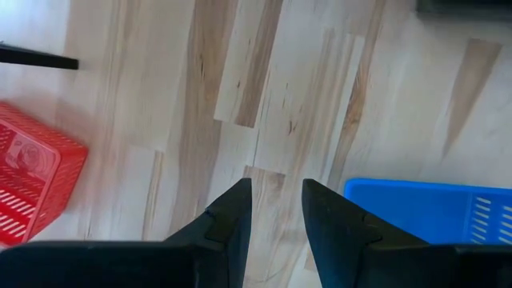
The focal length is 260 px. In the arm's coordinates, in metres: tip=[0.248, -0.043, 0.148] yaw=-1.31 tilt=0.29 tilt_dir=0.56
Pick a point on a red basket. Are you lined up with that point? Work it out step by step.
Red basket: pixel (33, 188)
Spot straight below the gripper: (281, 152)
Offset right in the picture ≈ -0.291 m
Offset up in the picture ≈ -0.043 m
Picture right, in the arm's axes = (cos(yaw), sin(yaw)) = (cos(-1.31), sin(-1.31)) = (0.258, -0.966)
Picture up, in the arm's axes = (-sin(yaw), cos(yaw)) = (0.966, 0.258)
Move = offset right × picture right + offset up × picture up = -0.291 × (0.258, -0.966) + (-0.043) × (0.966, 0.258) = (-0.117, 0.270) m
Goal = tip + move = (0.248, -0.043) + (-0.117, 0.270) = (0.131, 0.227) m
Length of the move = √((-0.117)² + 0.270²) = 0.294 m
Lined up (within 0.02 m)? 0.294 ≥ 0.02, so no
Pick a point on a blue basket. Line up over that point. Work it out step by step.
Blue basket: pixel (423, 212)
Spot straight below the gripper: (281, 152)
Offset right in the picture ≈ 0.147 m
Offset up in the picture ≈ -0.061 m
Picture right, in the arm's axes = (cos(yaw), sin(yaw)) = (cos(-1.31), sin(-1.31)) = (0.258, -0.966)
Picture up, in the arm's axes = (-sin(yaw), cos(yaw)) = (0.966, 0.258)
Move = offset right × picture right + offset up × picture up = 0.147 × (0.258, -0.966) + (-0.061) × (0.966, 0.258) = (-0.021, -0.158) m
Goal = tip + move = (0.248, -0.043) + (-0.021, -0.158) = (0.227, -0.201) m
Length of the move = √((-0.021)² + (-0.158)²) = 0.159 m
Lined up before moving (within 0.02 m)? 0.159 ≥ 0.02, so no
